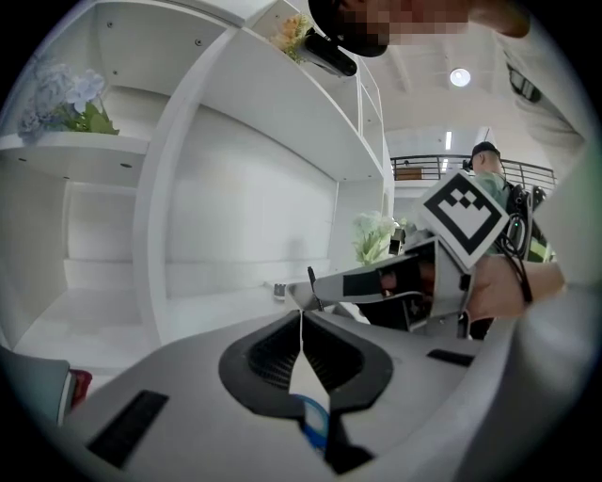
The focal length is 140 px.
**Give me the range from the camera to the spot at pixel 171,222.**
That's 26.8 cm.

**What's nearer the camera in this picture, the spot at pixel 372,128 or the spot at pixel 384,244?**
The spot at pixel 384,244, by the look of it.

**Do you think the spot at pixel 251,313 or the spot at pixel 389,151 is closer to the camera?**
The nearer one is the spot at pixel 251,313.

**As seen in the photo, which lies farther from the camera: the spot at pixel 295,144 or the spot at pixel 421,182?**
the spot at pixel 421,182

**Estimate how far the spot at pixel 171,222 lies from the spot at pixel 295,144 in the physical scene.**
Just about 45.4 cm.

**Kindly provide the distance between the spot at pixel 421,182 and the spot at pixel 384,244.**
Around 469.6 cm, point to point.

